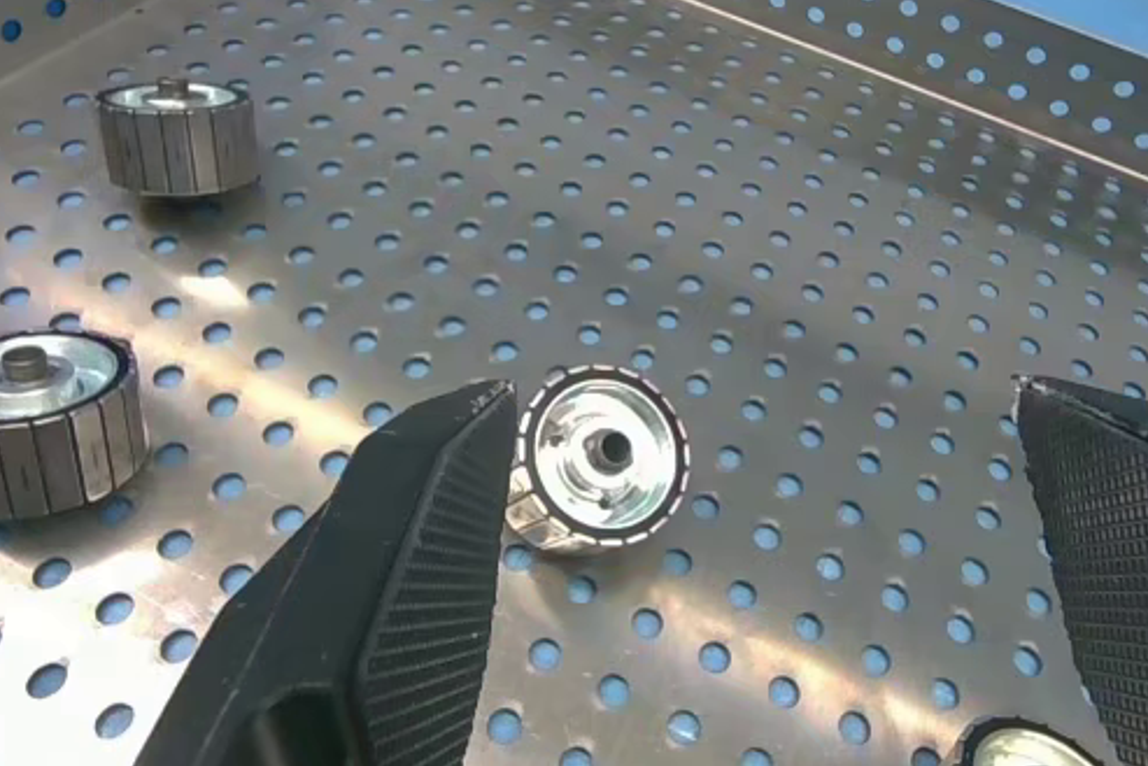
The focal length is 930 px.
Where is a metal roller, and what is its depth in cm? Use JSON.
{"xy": [175, 136], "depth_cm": 23.1}
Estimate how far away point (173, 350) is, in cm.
22.6
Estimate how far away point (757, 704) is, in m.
0.196
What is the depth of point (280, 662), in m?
0.060
